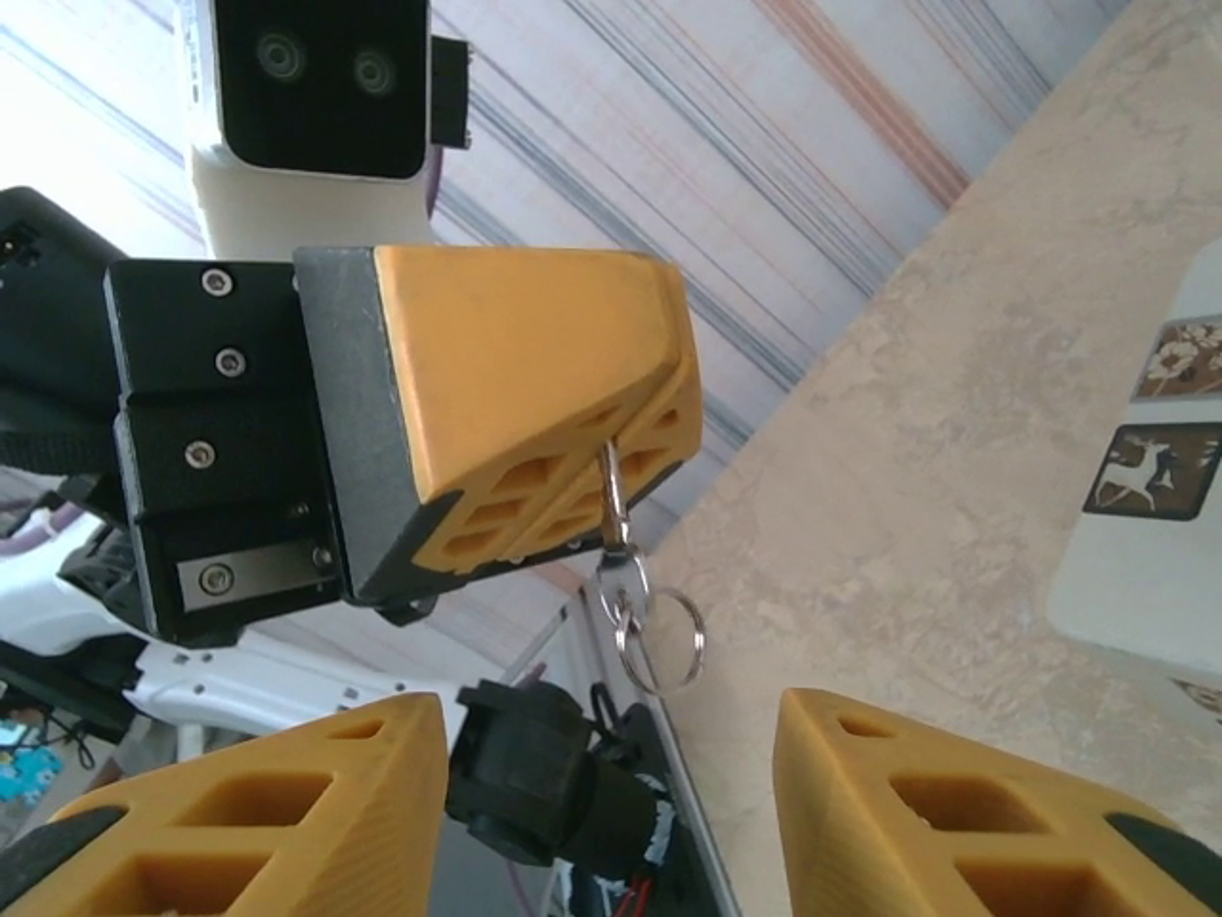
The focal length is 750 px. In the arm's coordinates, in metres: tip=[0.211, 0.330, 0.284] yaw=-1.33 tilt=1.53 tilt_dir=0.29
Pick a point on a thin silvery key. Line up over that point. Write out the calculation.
Thin silvery key: pixel (613, 501)
Where the gripper would land: below the picture
Offset right in the picture ≈ 0.008 m
Offset up in the picture ≈ 0.033 m
Picture right, in the arm's axes = (cos(yaw), sin(yaw)) = (cos(-1.33), sin(-1.33)) = (0.238, -0.971)
Picture up, in the arm's axes = (-sin(yaw), cos(yaw)) = (0.971, 0.238)
Move = offset right * picture right + offset up * picture up = 0.008 * (0.238, -0.971) + 0.033 * (0.971, 0.238) = (0.034, 0.000) m
Goal = tip + move = (0.211, 0.330) + (0.034, 0.000) = (0.245, 0.330) m
Distance to move = sqrt(0.034^2 + 0.000^2) = 0.034 m
Lined up already (within 0.02 m)? 0.034 >= 0.02, so no
